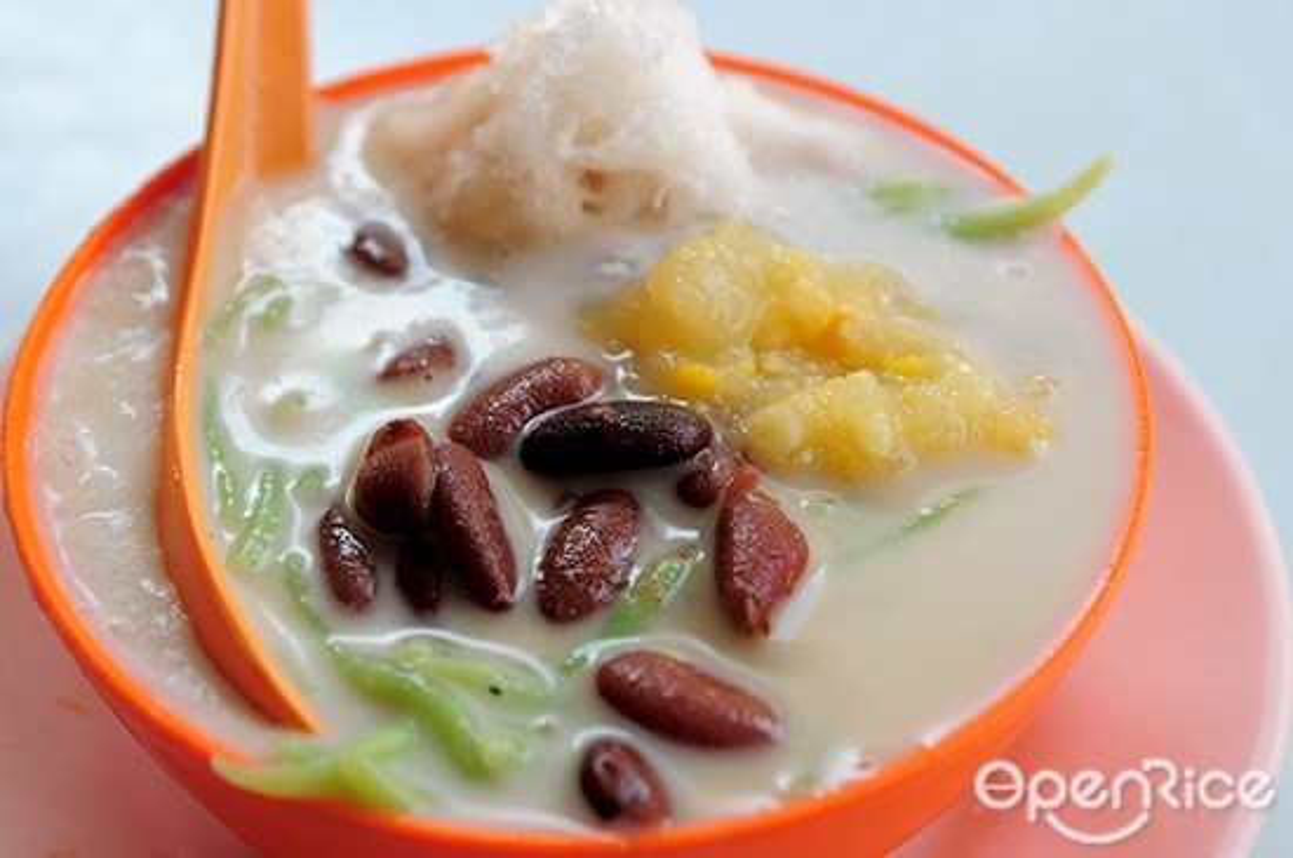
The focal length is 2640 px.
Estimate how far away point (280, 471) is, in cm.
27.6
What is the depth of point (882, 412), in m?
0.277
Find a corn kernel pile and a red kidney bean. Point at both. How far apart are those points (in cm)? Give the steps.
Corn kernel pile: at (807, 358), depth ~ 28.8 cm
Red kidney bean: at (614, 438), depth ~ 27.4 cm
Offset in the image plane ~ 2.3 cm
Depth offset = 28.8 - 27.4 = 1.4 cm
Distance = sqrt(offset in the image plane**2 + depth offset**2) = sqrt(2.3**2 + 1.4**2) = 2.7 cm
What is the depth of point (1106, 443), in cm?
28.5
